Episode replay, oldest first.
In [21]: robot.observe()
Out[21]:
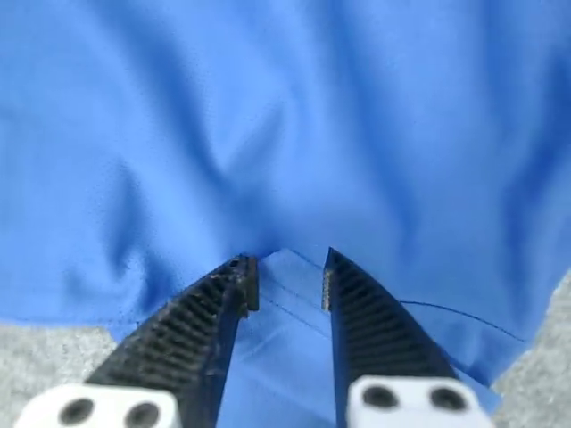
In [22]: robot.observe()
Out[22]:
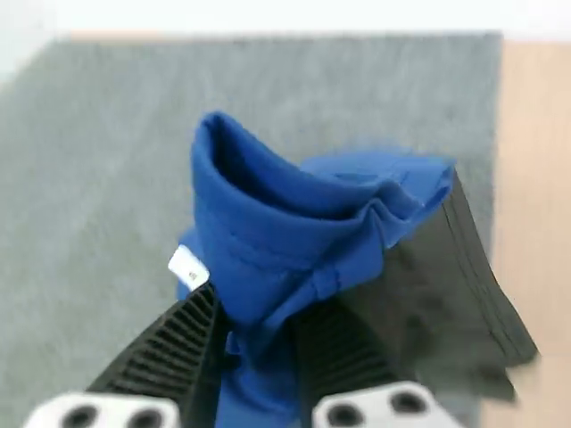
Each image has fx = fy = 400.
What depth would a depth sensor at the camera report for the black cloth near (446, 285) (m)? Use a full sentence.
From the viewpoint of this photo, the black cloth near (446, 285) is 0.214 m away.
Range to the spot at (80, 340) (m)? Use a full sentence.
The spot at (80, 340) has a depth from the camera of 0.289 m.
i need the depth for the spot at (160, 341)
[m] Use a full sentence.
Seen from the camera, the spot at (160, 341) lies at a depth of 0.093 m.
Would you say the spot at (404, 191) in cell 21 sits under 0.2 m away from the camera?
yes
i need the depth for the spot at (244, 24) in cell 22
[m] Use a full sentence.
The distance between the lens and the spot at (244, 24) in cell 22 is 0.370 m.
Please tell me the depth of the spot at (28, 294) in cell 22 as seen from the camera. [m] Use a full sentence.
From the lens, the spot at (28, 294) in cell 22 is about 0.321 m away.
